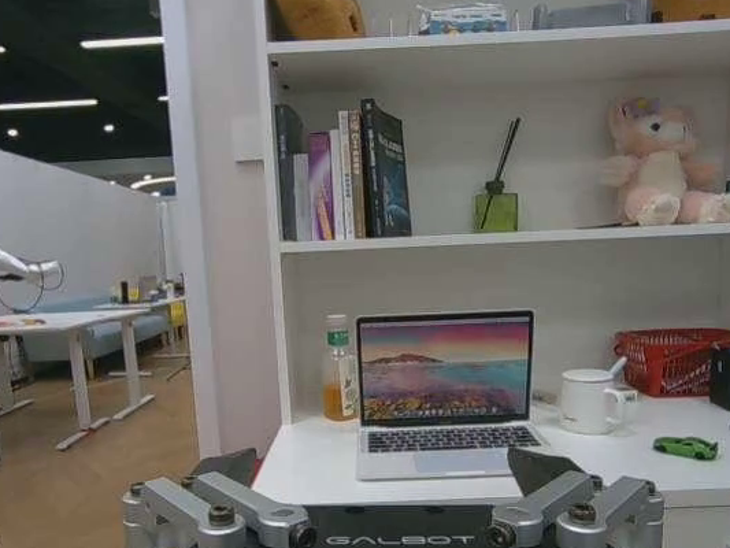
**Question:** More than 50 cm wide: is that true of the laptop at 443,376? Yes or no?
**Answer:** No

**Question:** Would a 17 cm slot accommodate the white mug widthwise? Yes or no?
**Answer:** Yes

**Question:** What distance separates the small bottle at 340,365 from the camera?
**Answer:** About 102.8 cm

